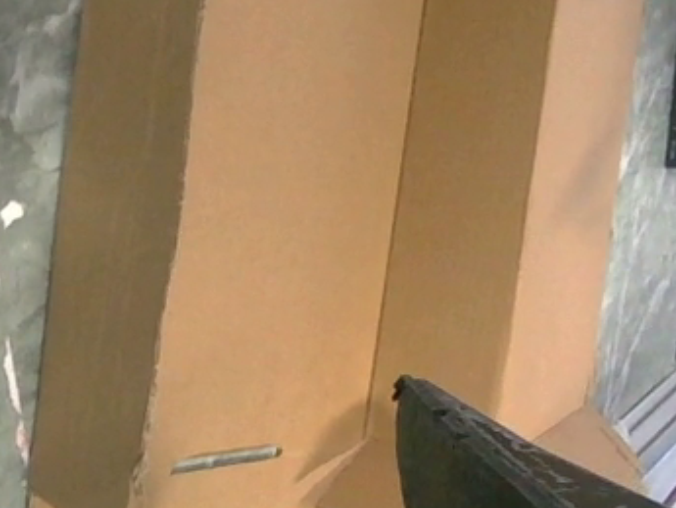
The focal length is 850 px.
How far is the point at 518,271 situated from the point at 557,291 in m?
0.058

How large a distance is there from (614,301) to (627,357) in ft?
0.205

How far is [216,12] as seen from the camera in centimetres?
28.9

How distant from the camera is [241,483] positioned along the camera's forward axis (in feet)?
1.091

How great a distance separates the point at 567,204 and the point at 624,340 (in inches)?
10.49

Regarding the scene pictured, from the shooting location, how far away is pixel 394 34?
14.73 inches

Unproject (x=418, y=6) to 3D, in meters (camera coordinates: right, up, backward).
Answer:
(0.033, 0.108, -0.386)

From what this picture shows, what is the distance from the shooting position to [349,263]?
0.371m

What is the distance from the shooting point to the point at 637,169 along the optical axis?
62.0cm

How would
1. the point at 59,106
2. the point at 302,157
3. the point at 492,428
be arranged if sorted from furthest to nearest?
1. the point at 302,157
2. the point at 59,106
3. the point at 492,428

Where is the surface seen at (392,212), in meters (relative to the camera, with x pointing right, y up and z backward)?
(0.023, 0.018, -0.390)

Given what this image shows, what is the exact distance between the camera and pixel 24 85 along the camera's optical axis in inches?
9.31

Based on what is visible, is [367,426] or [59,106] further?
[367,426]

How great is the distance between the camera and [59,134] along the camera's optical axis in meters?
0.247

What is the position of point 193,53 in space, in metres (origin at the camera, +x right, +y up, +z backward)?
(-0.037, 0.050, -0.210)

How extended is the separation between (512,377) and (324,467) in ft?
0.295

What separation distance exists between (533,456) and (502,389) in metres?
0.268

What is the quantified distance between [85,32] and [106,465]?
126 millimetres

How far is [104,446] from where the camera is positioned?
0.224 m

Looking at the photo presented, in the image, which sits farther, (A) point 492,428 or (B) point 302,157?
(B) point 302,157

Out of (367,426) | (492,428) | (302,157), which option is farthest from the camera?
(367,426)

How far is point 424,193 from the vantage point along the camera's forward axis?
386mm

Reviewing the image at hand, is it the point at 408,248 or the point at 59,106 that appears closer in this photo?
the point at 59,106
